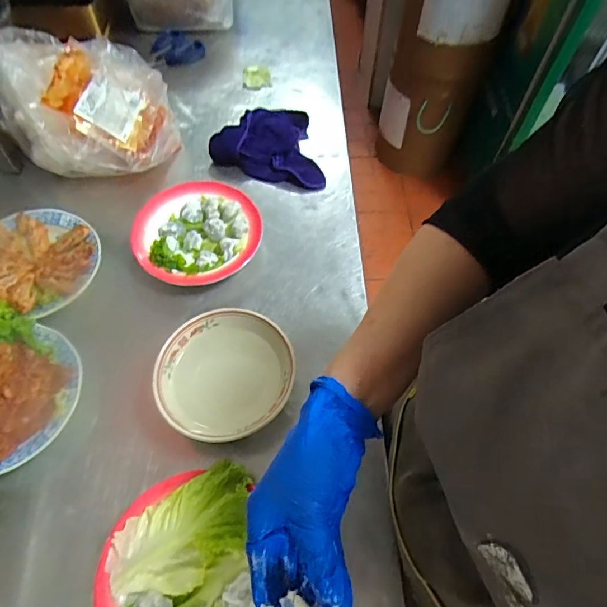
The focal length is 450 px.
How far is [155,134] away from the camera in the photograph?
0.652 metres

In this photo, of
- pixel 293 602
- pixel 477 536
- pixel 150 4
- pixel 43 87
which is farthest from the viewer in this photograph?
pixel 150 4

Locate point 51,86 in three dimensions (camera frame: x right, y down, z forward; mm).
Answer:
(-316, -273, 575)

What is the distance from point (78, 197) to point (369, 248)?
93.7 cm

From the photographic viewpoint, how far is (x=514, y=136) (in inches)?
50.89

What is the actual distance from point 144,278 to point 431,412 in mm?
434

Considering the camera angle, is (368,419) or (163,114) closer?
(368,419)

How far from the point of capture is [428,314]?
0.340m

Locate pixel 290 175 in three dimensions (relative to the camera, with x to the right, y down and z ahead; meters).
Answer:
(-0.019, -0.187, 0.660)

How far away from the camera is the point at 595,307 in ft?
0.618

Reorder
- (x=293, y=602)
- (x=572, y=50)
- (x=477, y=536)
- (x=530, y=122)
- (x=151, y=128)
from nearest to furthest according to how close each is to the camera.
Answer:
(x=477, y=536)
(x=293, y=602)
(x=151, y=128)
(x=572, y=50)
(x=530, y=122)

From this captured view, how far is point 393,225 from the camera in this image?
1519 mm

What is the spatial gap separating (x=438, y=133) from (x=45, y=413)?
4.700ft

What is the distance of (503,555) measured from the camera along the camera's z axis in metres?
0.209

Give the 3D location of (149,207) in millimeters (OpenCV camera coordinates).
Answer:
(-216, -135, 639)

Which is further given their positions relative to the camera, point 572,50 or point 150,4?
point 572,50

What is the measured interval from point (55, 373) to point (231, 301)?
20.9cm

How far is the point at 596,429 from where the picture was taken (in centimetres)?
18.2

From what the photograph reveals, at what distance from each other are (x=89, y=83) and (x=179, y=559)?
0.580 metres

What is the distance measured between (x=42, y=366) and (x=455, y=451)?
451mm

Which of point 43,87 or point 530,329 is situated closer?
point 530,329

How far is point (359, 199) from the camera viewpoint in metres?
1.591

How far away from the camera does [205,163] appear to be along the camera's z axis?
0.694m
